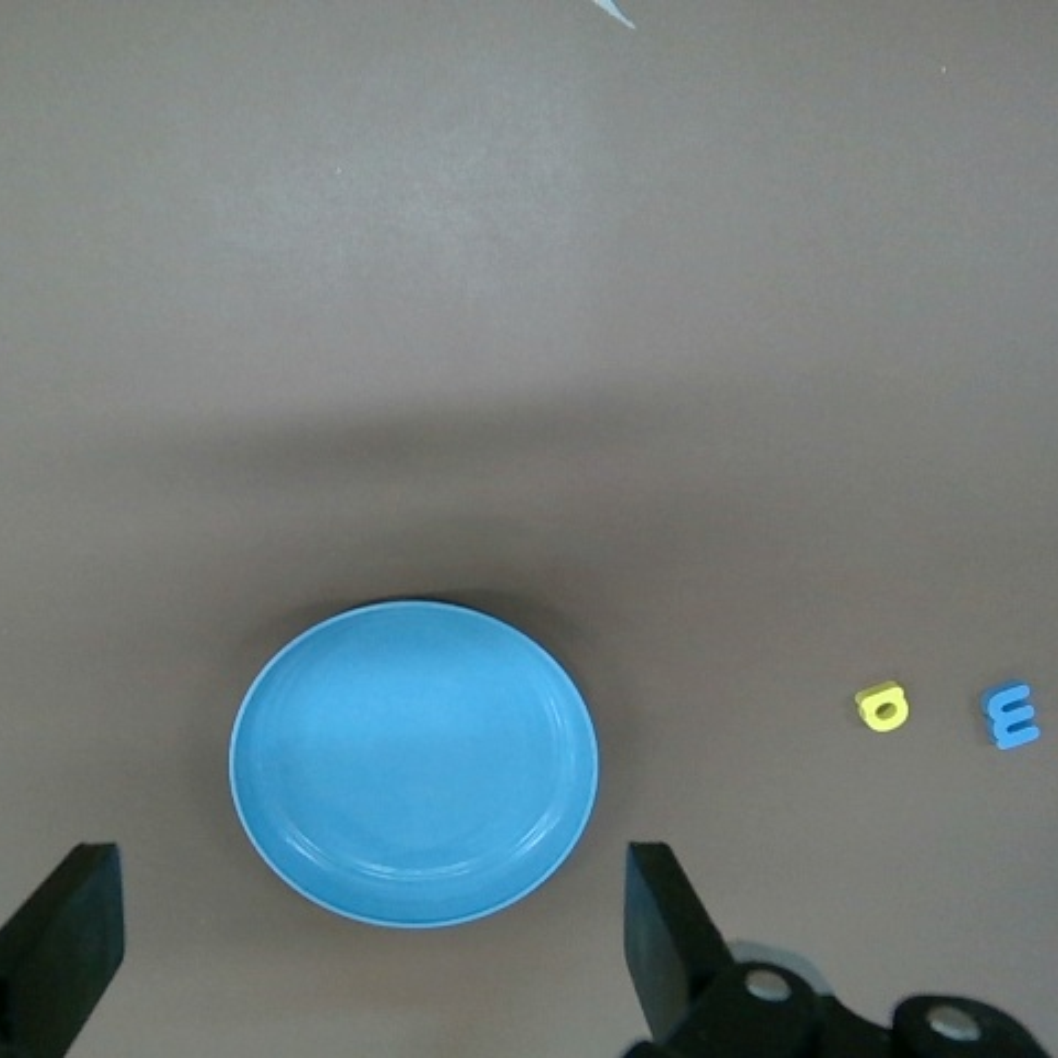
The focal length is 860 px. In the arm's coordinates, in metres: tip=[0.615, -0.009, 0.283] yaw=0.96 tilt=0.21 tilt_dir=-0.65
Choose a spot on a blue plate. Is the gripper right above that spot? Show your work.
Blue plate: pixel (415, 759)
Going straight down, the gripper lands at: (414, 492)
Error right in the image ≈ -0.004 m
Error up in the image ≈ -0.150 m
Image right, in the arm's axes = (cos(yaw), sin(yaw)) = (cos(0.96), sin(0.96)) = (0.574, 0.819)
Image up, in the arm's axes = (-sin(yaw), cos(yaw)) = (-0.819, 0.574)
Move = error right * image right + error up * image up = -0.004 * (0.574, 0.819) + (-0.150) * (-0.819, 0.574) = (0.121, -0.089) m
Target = tip + move = (0.615, -0.009) + (0.121, -0.089) = (0.736, -0.098) m
Length of the move = sqrt(0.121^2 + (-0.089)^2) = 0.150 m
Lined up (within 0.02 m)? 0.150 >= 0.02, so no
